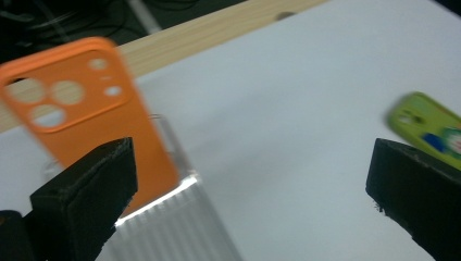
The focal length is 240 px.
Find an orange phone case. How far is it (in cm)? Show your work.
Position in the image: (94, 119)
Edges: (48, 147), (140, 101)
Size in the image = √((140 − 48)² + (147 − 101)²) = 103 px
Actual size ≈ 7.0 cm
Distance from the camera = focal length × actual size / size in the image = 240 × 7.0 / 103 = 16.3 cm
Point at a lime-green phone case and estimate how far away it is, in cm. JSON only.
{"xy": [423, 122], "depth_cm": 29.1}
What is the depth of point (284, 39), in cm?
36.9
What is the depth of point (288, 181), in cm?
26.1
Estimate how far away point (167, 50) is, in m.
0.381
